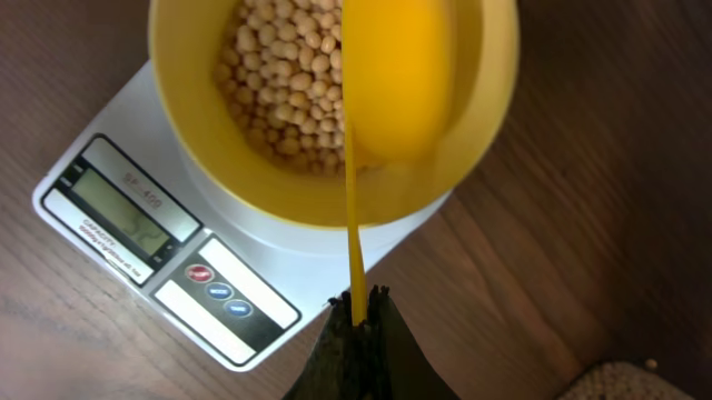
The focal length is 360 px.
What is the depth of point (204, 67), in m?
0.135
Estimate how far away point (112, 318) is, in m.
0.217
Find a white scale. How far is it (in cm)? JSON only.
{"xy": [238, 272], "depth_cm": 19.5}
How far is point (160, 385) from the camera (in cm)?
22.8
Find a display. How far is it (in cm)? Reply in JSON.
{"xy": [92, 188], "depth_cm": 18.2}
